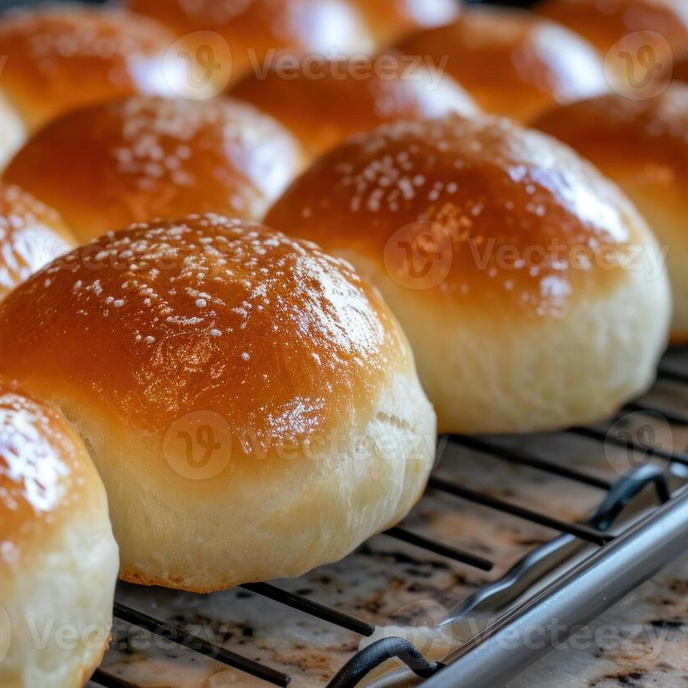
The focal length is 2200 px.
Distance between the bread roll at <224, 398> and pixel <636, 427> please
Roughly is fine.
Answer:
Roughly 12 cm
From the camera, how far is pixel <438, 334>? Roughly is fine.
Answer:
Roughly 46 cm
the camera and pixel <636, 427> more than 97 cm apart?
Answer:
No
